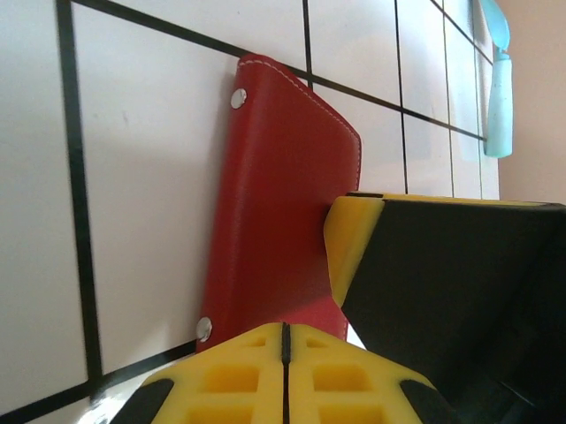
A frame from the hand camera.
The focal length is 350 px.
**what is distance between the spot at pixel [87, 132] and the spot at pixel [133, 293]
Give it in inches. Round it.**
approximately 2 inches

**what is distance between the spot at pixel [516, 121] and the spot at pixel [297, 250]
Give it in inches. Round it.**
approximately 19 inches

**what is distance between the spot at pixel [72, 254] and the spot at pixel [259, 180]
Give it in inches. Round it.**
approximately 2 inches

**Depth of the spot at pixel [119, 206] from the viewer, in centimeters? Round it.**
approximately 10 centimeters

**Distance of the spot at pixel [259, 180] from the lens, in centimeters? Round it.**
approximately 12 centimeters

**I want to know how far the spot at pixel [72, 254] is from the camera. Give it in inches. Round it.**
approximately 3 inches

